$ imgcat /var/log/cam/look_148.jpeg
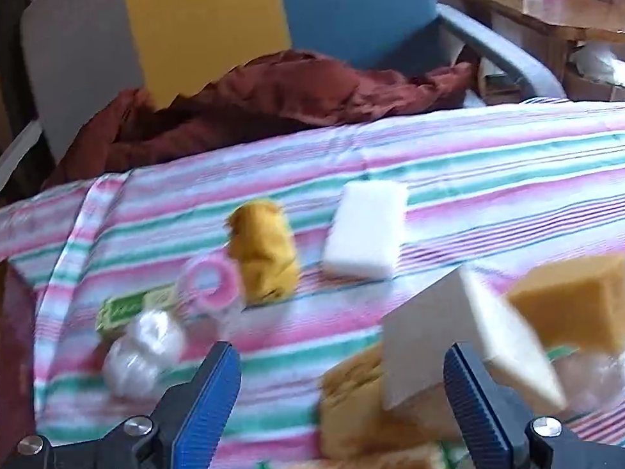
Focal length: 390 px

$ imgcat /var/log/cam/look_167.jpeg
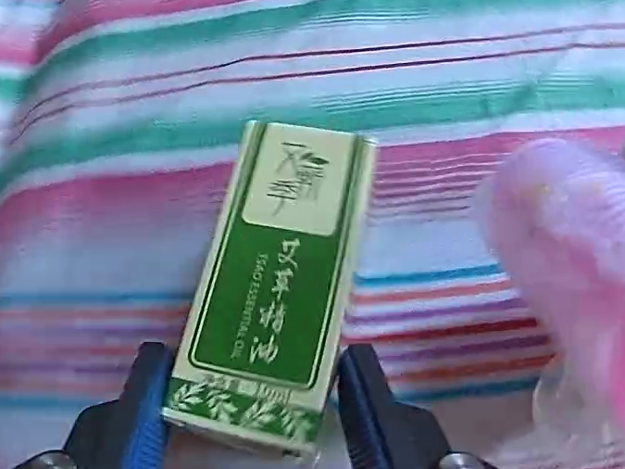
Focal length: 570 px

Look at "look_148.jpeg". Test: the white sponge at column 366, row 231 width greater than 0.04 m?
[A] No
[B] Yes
B
